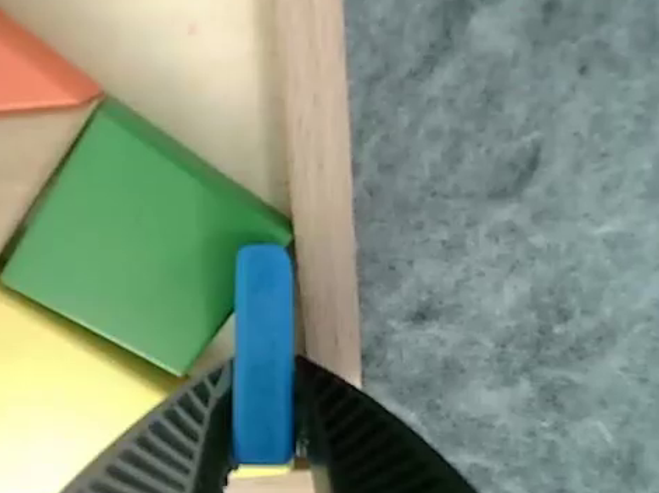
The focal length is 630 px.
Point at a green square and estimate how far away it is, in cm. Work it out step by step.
Position in the image: (133, 238)
Endpoints: (97, 330), (201, 161)
Size in the image = sqrt((201 - 97)^2 + (330 - 161)^2) = 198 px
Physical size ≈ 3.6 cm
Depth = focal length * physical size / size in the image = 630 * 3.6 / 198 = 11.5 cm
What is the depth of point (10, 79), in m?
0.094
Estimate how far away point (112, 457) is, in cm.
9.6
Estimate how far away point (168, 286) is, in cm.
11.1
